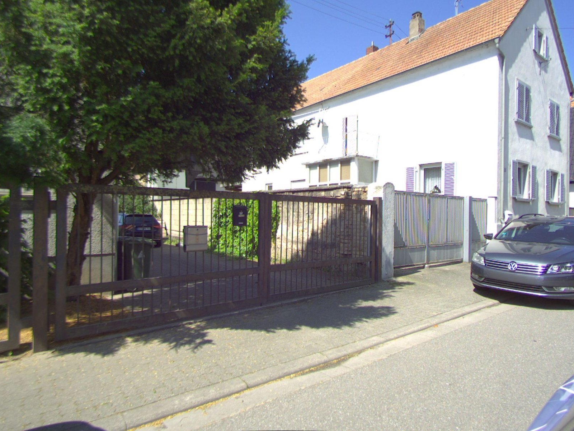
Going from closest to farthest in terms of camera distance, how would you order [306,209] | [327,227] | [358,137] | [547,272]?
1. [547,272]
2. [327,227]
3. [306,209]
4. [358,137]

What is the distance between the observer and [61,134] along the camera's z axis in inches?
135

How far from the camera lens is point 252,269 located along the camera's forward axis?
883 centimetres

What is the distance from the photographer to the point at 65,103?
10.7 feet

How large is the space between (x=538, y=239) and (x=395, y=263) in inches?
111

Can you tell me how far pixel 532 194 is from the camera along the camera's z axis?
42.1ft

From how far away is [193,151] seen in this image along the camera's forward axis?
4183 mm

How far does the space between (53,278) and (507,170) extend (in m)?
12.6

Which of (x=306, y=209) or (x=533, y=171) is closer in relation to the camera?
(x=306, y=209)

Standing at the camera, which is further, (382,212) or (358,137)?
(358,137)

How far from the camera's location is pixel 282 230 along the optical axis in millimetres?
10417

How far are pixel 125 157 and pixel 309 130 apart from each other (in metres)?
3.09

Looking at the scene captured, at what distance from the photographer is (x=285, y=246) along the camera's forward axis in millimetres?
10229

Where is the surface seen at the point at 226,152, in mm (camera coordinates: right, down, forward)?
(-765, -772, 4530)

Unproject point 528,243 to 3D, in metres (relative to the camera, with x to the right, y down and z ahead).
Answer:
(4.42, 0.49, 6.54)

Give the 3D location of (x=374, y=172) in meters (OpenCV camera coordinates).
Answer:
(3.67, -1.75, 14.95)

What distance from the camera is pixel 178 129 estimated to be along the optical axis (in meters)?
3.79

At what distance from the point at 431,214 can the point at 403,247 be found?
1.43m

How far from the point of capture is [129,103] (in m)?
3.36

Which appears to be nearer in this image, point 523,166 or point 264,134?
point 264,134

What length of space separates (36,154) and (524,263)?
7.16 m

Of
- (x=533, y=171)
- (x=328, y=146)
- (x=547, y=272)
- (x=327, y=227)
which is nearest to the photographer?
(x=547, y=272)

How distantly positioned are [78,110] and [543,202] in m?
15.4
